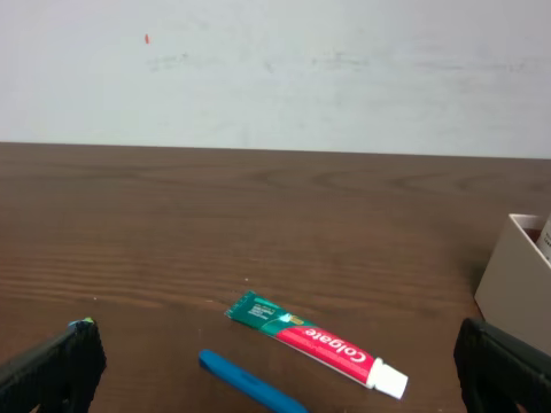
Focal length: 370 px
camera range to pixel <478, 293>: 0.333 m
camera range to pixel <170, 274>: 0.358 m
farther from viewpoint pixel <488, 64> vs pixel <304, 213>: pixel <488, 64>
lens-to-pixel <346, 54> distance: 0.536 m
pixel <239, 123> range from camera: 0.595 m
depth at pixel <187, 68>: 0.551 m
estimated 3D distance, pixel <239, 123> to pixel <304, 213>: 0.218 m
